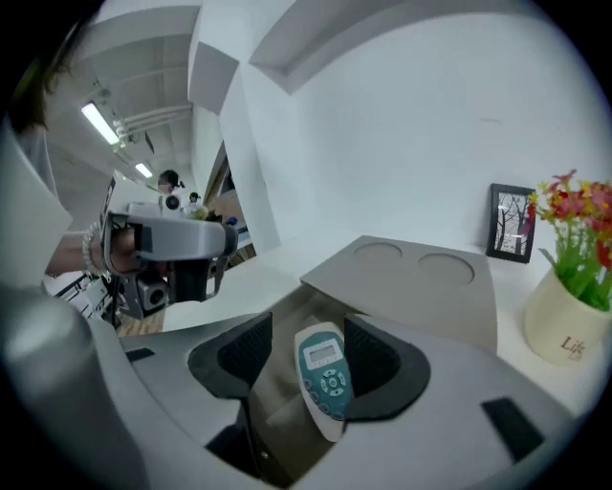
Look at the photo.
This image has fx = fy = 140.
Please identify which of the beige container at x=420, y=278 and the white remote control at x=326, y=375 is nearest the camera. The white remote control
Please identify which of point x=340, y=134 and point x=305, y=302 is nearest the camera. Point x=305, y=302
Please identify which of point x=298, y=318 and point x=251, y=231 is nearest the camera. Point x=298, y=318
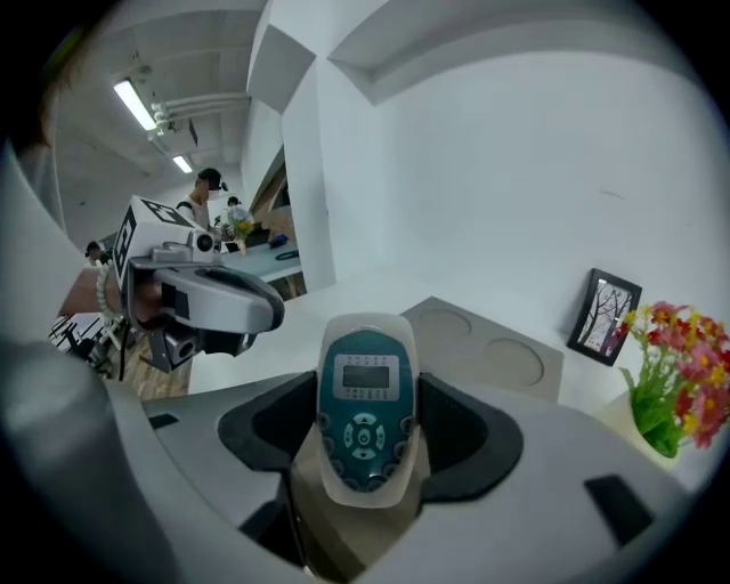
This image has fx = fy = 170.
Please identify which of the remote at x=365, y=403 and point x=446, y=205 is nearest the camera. The remote at x=365, y=403
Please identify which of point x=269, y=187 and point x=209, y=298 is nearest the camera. Point x=209, y=298
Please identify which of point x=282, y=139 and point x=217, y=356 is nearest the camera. Point x=217, y=356
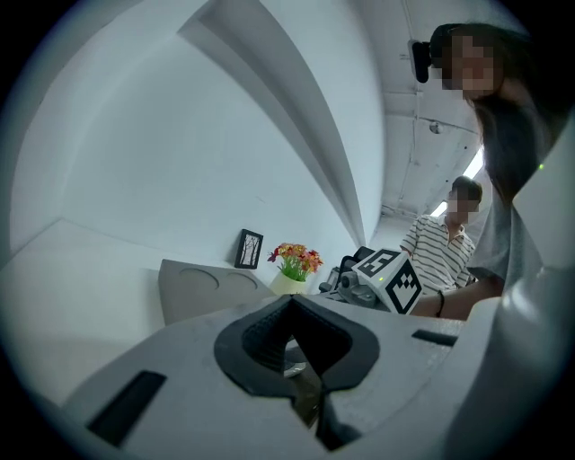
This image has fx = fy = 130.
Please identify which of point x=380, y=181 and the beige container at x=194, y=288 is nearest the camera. The beige container at x=194, y=288
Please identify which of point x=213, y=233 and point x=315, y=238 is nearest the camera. Point x=213, y=233
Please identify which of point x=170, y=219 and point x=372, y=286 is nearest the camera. Point x=372, y=286
